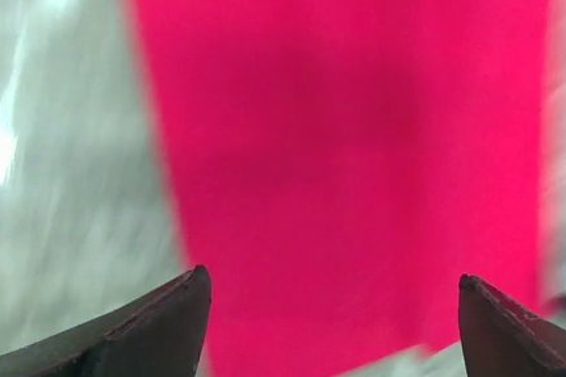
In the gripper's forward direction, the gap from the tips to the red fabric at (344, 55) measures 13.1 cm.
